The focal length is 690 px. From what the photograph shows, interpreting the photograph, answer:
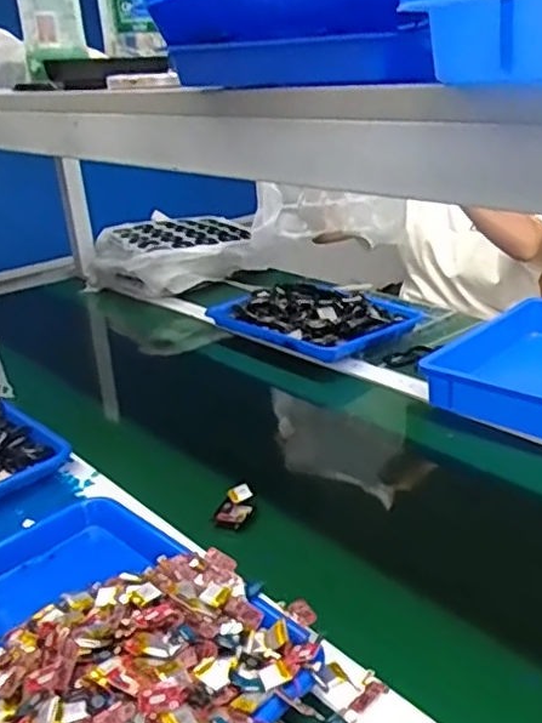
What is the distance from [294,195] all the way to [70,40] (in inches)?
22.58

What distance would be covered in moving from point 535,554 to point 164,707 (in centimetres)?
85.8

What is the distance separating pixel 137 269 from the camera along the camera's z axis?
132.6cm

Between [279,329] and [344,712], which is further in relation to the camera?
[279,329]

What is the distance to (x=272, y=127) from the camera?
0.41 m

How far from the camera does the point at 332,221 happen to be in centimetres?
122.7

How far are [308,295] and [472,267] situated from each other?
34.1cm

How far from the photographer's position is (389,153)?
1.179ft

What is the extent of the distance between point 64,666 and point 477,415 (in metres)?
0.55

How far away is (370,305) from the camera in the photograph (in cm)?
111.3

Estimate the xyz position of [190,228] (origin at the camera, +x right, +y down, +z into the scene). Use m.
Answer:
(-0.166, -0.279, 1.452)

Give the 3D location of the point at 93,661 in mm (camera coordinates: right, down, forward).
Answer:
(-119, 204, 481)

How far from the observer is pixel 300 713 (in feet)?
1.49

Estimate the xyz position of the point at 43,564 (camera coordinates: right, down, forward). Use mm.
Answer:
(-214, 191, 669)

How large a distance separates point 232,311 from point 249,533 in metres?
0.55

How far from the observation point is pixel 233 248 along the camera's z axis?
135.9 centimetres

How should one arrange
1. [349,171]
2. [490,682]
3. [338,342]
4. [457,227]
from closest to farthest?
[349,171] → [490,682] → [338,342] → [457,227]

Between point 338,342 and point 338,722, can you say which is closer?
point 338,722

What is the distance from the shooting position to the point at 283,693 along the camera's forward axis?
1.535 ft

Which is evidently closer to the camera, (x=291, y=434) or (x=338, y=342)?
(x=338, y=342)

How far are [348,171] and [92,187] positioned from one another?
1.06 m

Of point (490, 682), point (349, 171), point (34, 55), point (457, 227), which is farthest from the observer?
point (457, 227)

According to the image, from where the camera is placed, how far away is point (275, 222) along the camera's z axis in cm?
123.8
